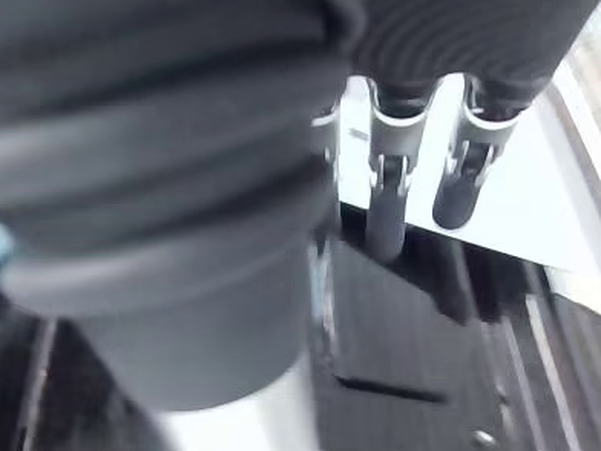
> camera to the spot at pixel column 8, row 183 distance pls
1.9 inches.
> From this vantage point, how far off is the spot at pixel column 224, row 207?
2.3 inches.
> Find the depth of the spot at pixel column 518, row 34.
3.1 inches.
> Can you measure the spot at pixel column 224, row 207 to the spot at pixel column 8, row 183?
0.9 inches.
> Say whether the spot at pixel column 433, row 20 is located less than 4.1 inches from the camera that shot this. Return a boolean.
True
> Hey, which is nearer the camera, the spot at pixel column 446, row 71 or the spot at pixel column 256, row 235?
The spot at pixel column 256, row 235.
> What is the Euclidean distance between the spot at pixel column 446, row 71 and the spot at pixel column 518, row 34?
0.5 inches.
